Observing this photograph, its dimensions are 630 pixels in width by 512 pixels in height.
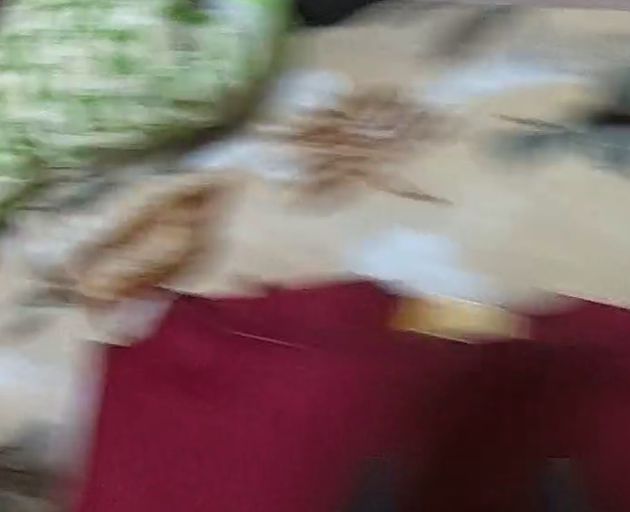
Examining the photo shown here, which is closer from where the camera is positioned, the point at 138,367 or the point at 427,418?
the point at 427,418

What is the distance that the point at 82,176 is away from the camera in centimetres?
50.5

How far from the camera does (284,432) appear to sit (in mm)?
228

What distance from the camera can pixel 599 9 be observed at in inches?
11.55

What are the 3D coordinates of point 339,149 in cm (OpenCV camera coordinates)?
(1.3, -6.3, 33.5)

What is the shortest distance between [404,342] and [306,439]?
0.185 feet

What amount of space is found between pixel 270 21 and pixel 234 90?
2.28 inches

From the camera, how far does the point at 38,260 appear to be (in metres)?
0.524

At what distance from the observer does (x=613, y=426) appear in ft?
0.519

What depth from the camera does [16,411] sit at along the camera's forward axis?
38.2 cm

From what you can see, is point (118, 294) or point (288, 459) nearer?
point (288, 459)

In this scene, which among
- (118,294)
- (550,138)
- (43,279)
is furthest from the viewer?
(43,279)

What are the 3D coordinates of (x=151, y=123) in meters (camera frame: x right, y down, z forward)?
(-0.123, -0.098, 0.403)

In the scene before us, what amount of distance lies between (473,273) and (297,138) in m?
0.189

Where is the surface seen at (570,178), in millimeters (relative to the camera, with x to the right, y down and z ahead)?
(112, -37, 235)

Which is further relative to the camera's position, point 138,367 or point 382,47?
point 382,47

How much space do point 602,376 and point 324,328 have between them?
124 mm

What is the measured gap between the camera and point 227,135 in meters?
0.454

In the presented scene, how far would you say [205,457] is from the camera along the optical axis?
23.8cm

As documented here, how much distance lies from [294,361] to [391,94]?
0.216 meters

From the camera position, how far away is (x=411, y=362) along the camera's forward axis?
8.66 inches

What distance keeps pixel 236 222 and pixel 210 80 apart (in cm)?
10.6

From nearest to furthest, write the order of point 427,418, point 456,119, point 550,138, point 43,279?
point 427,418, point 550,138, point 456,119, point 43,279
